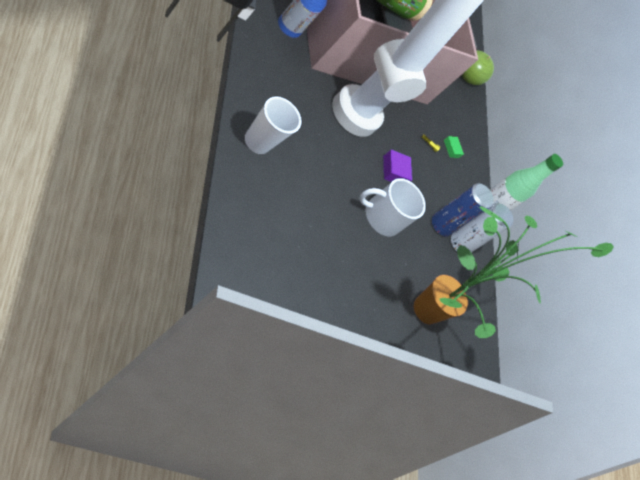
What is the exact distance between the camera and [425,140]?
77.84 inches

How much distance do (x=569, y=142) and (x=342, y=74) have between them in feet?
2.341

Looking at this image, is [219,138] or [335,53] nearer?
[219,138]

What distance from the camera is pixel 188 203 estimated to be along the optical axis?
2388 mm

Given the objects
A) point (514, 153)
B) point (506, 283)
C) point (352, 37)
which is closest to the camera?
point (352, 37)

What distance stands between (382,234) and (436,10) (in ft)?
1.412

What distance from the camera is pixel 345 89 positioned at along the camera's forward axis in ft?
6.118

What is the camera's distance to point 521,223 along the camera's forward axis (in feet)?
7.831

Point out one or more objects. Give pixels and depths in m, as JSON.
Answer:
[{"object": "bottle", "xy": [524, 182], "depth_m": 1.846}, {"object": "mug", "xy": [386, 210], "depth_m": 1.746}]

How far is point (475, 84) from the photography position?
84.38 inches

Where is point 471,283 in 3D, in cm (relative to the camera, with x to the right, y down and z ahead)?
(27.1, 7.8, 167.0)

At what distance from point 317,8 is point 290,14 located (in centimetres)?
6.2

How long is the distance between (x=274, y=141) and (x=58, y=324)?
72.0cm

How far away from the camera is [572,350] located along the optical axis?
6.794 feet

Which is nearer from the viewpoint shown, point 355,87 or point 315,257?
point 315,257

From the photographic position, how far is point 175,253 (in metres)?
2.298

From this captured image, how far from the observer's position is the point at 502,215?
179.8cm

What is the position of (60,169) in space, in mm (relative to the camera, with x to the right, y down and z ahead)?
(-618, -168, 2226)
